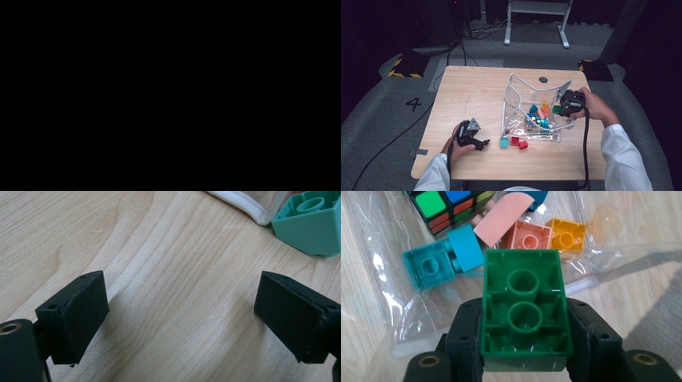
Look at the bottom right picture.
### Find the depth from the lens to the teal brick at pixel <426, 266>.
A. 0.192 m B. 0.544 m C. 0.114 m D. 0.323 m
A.

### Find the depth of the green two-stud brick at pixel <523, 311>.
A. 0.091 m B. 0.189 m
A.

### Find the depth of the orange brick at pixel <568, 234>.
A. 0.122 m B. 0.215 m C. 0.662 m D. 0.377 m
B.

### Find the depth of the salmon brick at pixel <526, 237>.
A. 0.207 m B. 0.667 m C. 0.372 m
A.

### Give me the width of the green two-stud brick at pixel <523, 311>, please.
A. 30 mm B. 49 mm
A.

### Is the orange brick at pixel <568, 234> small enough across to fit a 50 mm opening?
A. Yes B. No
A.

